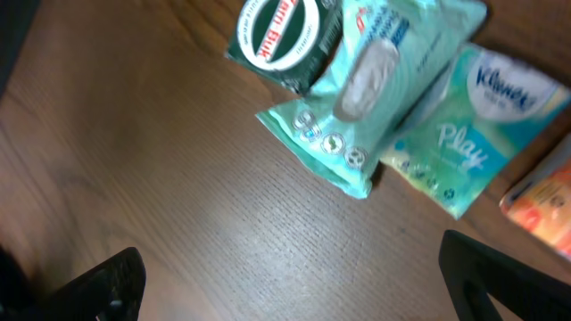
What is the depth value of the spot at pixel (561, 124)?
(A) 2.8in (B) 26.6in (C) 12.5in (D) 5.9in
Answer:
D
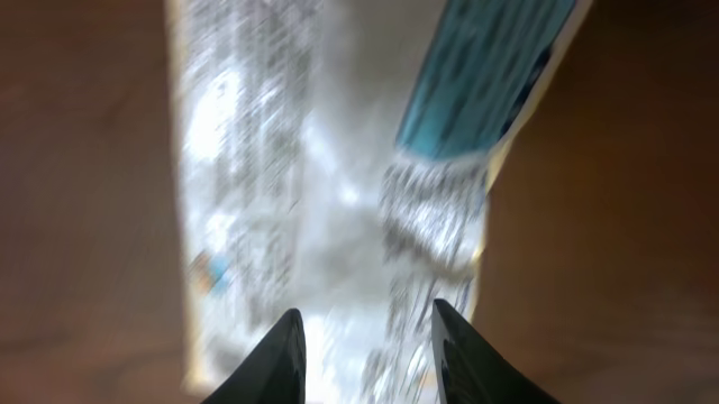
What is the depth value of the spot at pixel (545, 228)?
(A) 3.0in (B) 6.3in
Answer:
B
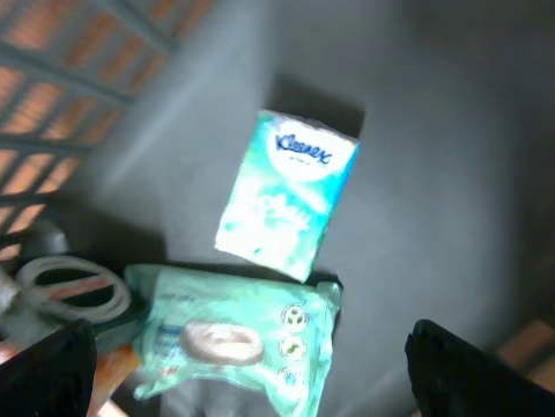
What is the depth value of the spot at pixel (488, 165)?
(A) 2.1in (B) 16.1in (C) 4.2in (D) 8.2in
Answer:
D
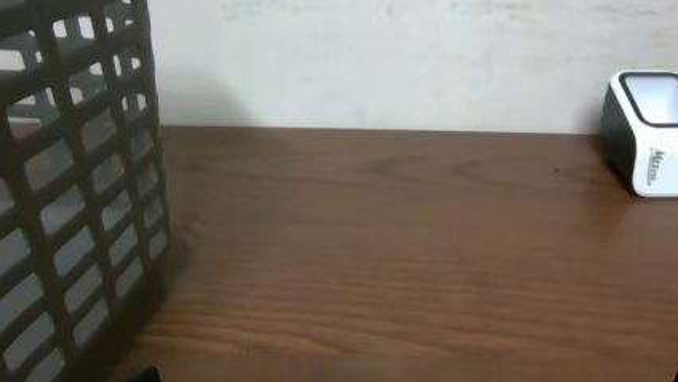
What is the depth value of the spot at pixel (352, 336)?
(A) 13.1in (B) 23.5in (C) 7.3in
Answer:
A
